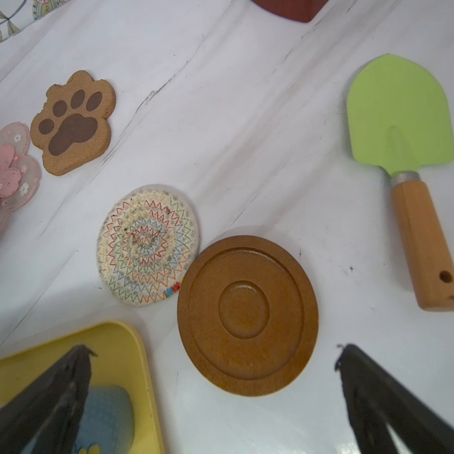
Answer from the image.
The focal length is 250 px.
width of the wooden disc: 11 centimetres.
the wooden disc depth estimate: 20 centimetres.
